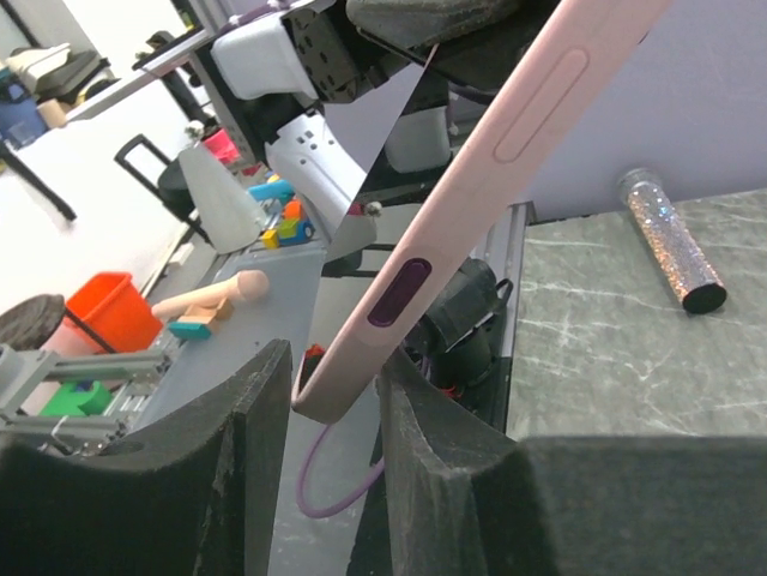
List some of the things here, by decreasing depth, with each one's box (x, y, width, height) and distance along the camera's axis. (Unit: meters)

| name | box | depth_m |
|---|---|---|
| beige cylinder | [37, 100, 30, 28] | 2.570 |
| orange bucket | [66, 272, 96, 81] | 2.166 |
| wooden block | [277, 218, 23, 26] | 0.897 |
| wooden block | [168, 322, 43, 18] | 0.823 |
| wooden rolling pin | [152, 270, 116, 50] | 0.805 |
| glitter tumbler | [618, 168, 109, 146] | 0.491 |

